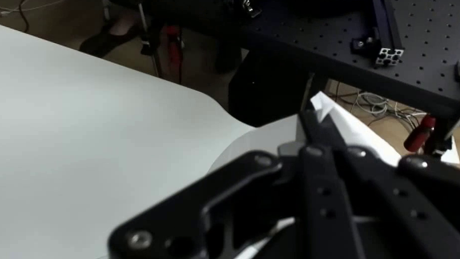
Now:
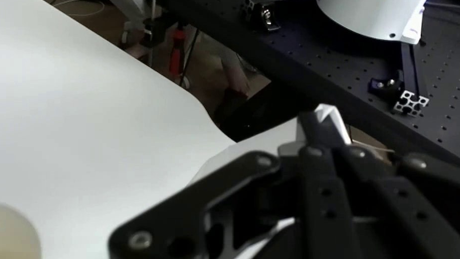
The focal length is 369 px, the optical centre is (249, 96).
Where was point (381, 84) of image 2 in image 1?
[361, 43]
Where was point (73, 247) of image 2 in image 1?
hidden
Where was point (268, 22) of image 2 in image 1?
[250, 9]
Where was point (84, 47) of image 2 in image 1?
[98, 76]
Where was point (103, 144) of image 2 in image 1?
[149, 162]
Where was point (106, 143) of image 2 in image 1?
[151, 160]
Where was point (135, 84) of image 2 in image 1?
[154, 99]
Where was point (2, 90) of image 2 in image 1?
[53, 141]
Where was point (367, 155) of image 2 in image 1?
on the gripper
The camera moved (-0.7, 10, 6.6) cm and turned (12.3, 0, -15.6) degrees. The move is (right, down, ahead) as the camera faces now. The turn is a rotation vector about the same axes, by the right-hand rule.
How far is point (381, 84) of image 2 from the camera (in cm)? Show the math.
Match in image 1: (361, 43)
Lens distortion: small
Without the rotation = (361, 43) rotated by (-12.3, 0, 15.6) degrees = (361, 154)
Parallax in y = 154 - 84 = 70 px
Pixels from centre = 154 - 96 = 58 px
Depth = (focal length * move down - pixels from centre * move ahead) / parallax = (369 * 10 - 58 * 6.6) / 70 = (3690 - 382.8) / 70 = 3307.2 / 70 = 47.2 cm
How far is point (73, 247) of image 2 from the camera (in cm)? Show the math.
Match in image 1: hidden, so can't triangulate
Estimated depth ≈ 31.6 cm
